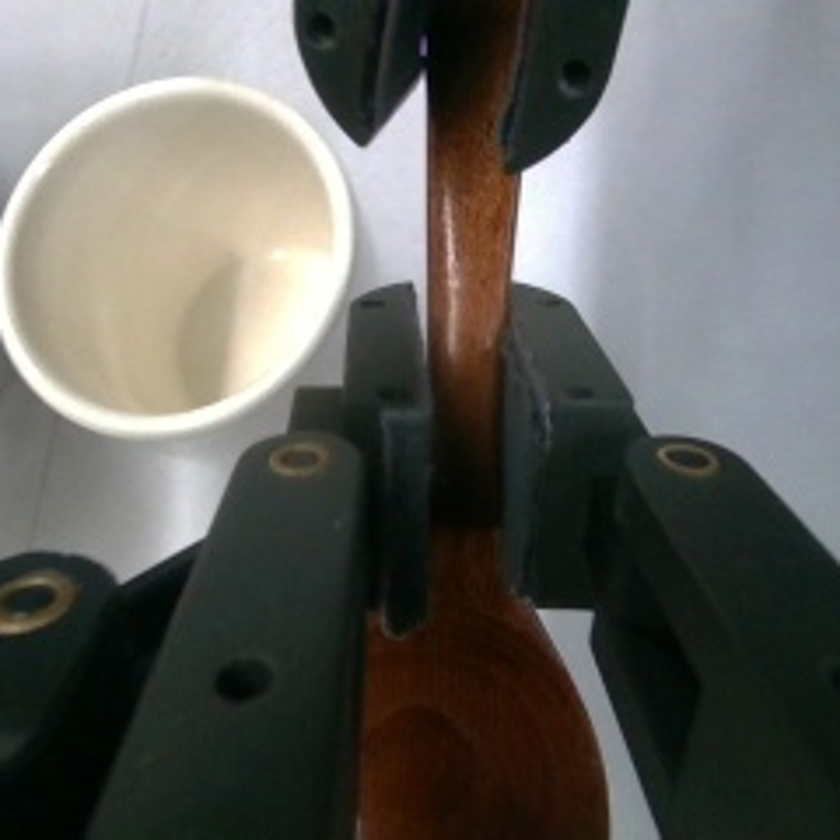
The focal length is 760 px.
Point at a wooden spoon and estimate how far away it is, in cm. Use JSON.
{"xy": [470, 299], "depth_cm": 8.7}
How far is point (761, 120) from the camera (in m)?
0.186
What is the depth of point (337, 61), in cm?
7.9
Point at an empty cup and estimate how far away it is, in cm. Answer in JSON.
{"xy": [173, 253], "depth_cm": 16.8}
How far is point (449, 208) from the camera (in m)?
0.087
